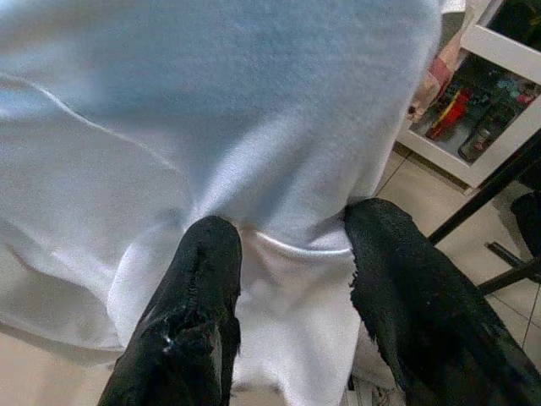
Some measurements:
Measured from the camera, the closer of the white cloth seen at (x=211, y=101) and the surface at (x=299, y=243) is the white cloth seen at (x=211, y=101).
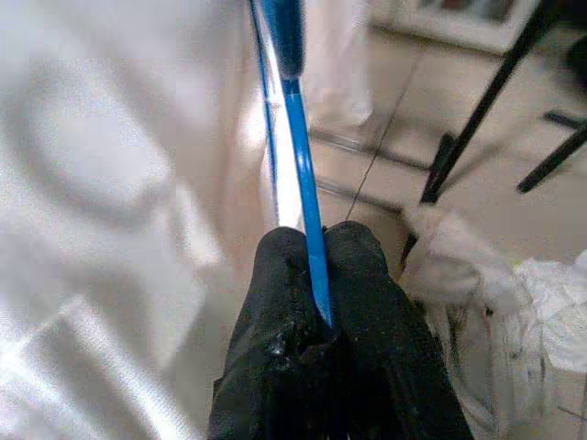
Measured from the camera, the closer of the surface at (x=540, y=126) and the surface at (x=342, y=64) is the surface at (x=342, y=64).
